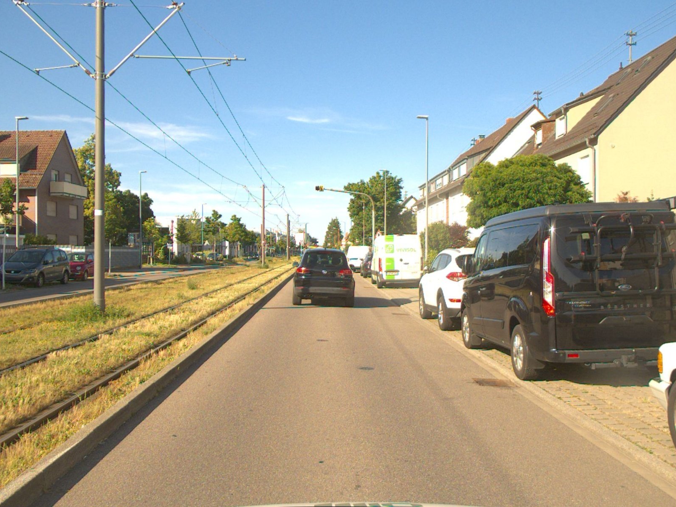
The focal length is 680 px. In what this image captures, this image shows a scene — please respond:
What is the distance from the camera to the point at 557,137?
3707 cm

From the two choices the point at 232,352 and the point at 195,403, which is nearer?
the point at 195,403

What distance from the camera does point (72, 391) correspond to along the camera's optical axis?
7725mm

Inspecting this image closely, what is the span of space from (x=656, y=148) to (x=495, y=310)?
76.8 ft

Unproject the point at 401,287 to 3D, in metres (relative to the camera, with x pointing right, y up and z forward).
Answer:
(2.73, -1.41, 29.34)

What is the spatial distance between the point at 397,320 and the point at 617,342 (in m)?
9.15

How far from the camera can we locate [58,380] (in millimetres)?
8121

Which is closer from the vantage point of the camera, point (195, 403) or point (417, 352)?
point (195, 403)

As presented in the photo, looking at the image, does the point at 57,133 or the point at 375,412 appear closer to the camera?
the point at 375,412

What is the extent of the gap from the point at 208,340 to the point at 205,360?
1.21 m

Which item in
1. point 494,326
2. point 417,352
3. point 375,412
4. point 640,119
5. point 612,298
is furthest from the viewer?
point 640,119

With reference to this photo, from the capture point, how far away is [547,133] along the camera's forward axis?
40.2 meters

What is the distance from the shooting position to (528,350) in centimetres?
836

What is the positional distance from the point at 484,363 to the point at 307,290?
31.9 ft

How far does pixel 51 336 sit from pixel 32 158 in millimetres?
51940

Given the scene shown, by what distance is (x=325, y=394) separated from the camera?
7634mm

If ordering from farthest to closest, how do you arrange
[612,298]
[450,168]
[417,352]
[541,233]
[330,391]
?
[450,168], [417,352], [541,233], [330,391], [612,298]

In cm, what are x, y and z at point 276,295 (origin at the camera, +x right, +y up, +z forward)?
(-218, -141, 2423)

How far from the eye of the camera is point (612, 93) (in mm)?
33793

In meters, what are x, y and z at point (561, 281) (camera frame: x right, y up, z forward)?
(2.56, -0.30, 7.85)

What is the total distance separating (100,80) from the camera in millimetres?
15634

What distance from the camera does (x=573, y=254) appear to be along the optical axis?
7.80 m

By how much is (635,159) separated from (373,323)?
19.2m
